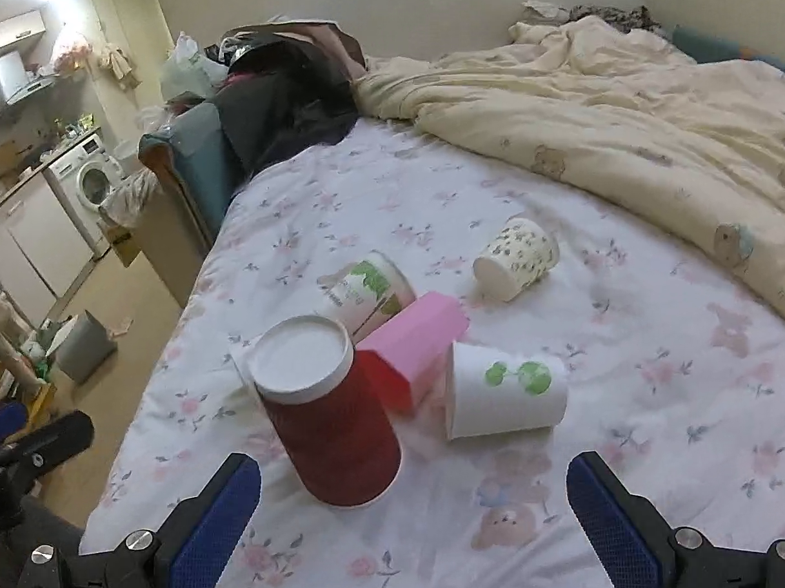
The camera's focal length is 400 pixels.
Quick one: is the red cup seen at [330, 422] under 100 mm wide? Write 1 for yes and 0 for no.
1

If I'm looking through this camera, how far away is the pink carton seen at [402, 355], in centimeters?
From the viewpoint of this photo, the pink carton seen at [402, 355] is 29.1 cm away.

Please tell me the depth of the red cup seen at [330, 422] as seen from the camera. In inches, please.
The red cup seen at [330, 422] is at a depth of 8.4 in.

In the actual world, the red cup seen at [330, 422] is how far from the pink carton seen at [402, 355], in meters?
The Euclidean distance from the red cup seen at [330, 422] to the pink carton seen at [402, 355] measures 0.094 m.

